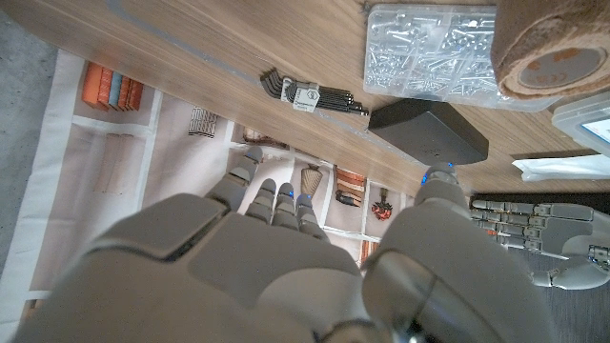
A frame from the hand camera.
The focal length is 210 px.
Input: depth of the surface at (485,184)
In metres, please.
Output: Around 0.53 metres.
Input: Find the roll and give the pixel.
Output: (552,48)
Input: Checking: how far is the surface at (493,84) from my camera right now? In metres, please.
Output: Around 0.23 metres.
